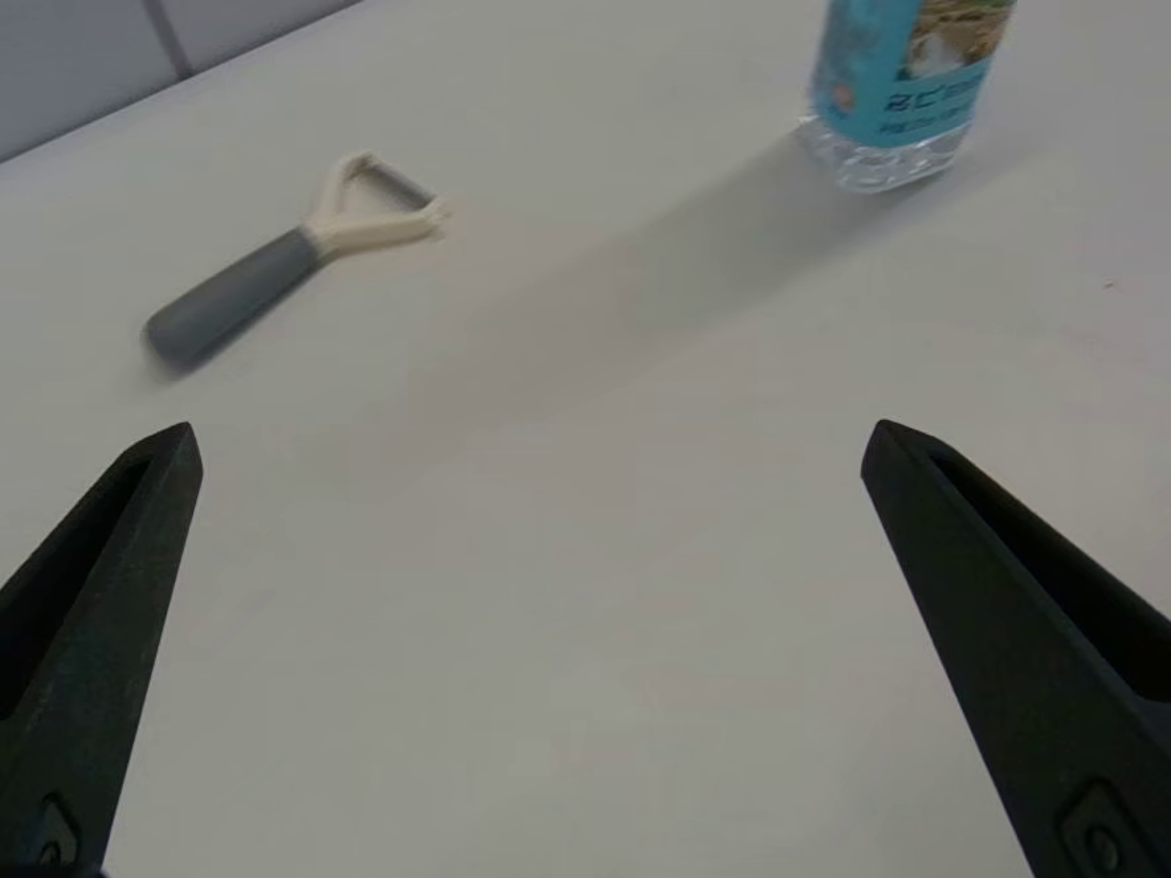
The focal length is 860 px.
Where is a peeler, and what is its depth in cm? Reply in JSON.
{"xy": [198, 322], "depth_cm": 35.6}
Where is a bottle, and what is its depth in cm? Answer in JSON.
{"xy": [905, 48], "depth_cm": 30.5}
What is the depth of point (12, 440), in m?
0.36
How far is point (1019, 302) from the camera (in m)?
0.33
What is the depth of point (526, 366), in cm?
34.3
